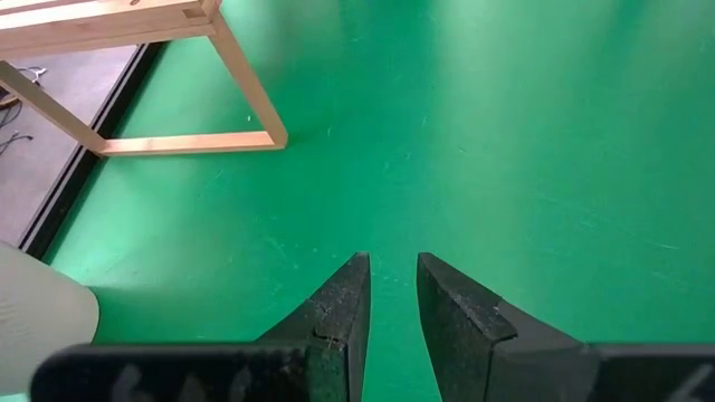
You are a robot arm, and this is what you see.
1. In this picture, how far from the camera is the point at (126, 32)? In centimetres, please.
27.1 centimetres
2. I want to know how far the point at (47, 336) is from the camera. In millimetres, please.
285 millimetres
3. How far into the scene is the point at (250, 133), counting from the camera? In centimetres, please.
39.4 centimetres
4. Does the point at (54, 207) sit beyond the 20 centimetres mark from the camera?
yep
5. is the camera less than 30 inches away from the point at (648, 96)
yep
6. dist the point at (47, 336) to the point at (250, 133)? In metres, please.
0.249 metres
